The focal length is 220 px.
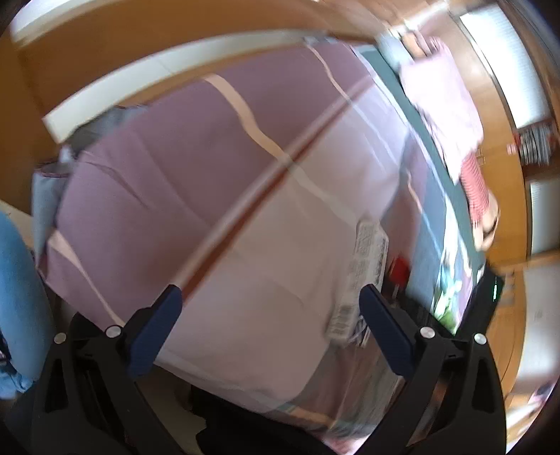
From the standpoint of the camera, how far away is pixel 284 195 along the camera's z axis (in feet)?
0.644

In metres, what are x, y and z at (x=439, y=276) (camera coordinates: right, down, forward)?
(0.388, 0.119, 0.415)

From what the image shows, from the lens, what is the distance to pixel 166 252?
0.440ft

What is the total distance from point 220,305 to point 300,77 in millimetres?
276

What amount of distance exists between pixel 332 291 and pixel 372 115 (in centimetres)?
31.7

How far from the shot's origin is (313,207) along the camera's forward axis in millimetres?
214

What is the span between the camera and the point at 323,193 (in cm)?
22.4

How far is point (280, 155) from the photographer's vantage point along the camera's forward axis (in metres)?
0.201

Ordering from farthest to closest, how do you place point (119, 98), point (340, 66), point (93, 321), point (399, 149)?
point (399, 149) > point (340, 66) > point (119, 98) > point (93, 321)

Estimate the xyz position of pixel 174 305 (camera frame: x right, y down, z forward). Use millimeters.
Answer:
(-51, 38, 92)

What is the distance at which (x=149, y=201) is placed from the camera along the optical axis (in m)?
0.127

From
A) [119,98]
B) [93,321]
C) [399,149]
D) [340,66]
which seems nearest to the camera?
[93,321]

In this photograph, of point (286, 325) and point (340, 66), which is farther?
point (340, 66)

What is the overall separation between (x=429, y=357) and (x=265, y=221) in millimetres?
153

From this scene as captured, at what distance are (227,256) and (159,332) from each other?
0.088m

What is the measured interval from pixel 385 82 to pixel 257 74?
1.593ft

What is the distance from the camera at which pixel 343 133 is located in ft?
0.875

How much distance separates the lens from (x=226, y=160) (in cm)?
16.7

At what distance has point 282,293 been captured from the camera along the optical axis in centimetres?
18.1

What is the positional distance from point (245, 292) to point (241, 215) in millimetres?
61

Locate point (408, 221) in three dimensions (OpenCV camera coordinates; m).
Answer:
(0.223, -0.009, 0.334)

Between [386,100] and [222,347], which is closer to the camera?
[222,347]

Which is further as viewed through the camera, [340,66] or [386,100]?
[386,100]
